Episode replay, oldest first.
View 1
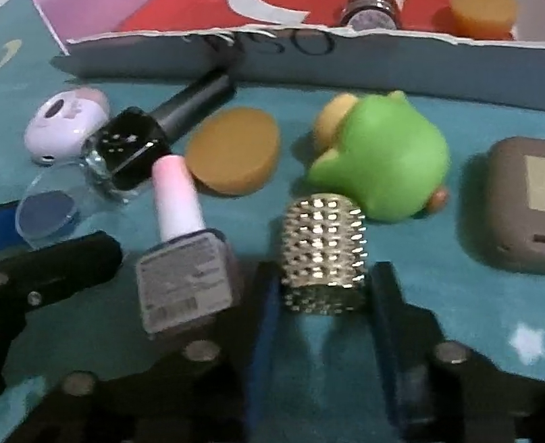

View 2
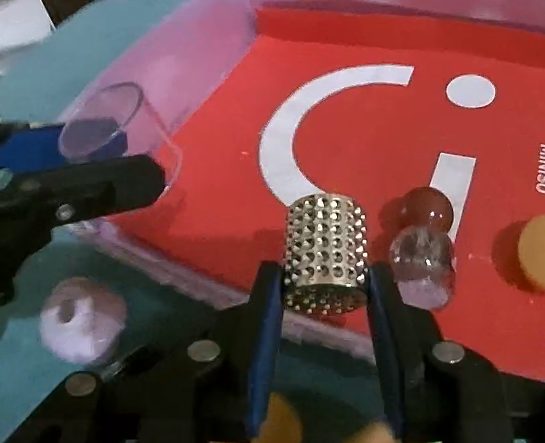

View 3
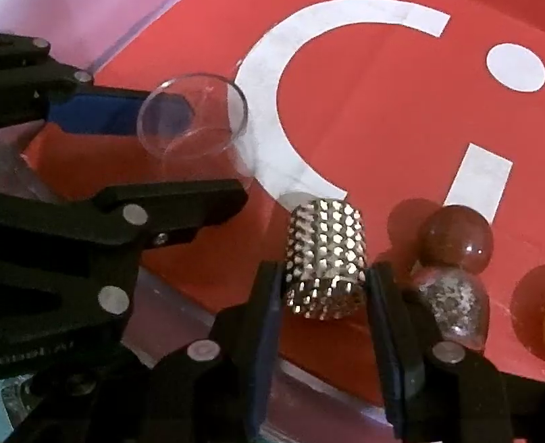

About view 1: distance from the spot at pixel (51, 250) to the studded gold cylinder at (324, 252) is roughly 89 mm
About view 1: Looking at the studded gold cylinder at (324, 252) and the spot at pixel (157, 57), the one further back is the spot at pixel (157, 57).
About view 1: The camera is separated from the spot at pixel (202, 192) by 165 mm.
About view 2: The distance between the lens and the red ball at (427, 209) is 168 mm.
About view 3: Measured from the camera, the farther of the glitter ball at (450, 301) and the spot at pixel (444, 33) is the spot at pixel (444, 33).
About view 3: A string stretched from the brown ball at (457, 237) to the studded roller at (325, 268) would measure 44 mm.
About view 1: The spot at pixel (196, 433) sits 65 mm from the camera.
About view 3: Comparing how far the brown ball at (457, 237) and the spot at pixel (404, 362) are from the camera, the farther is the brown ball at (457, 237).
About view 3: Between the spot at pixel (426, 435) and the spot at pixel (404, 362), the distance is 16 mm.
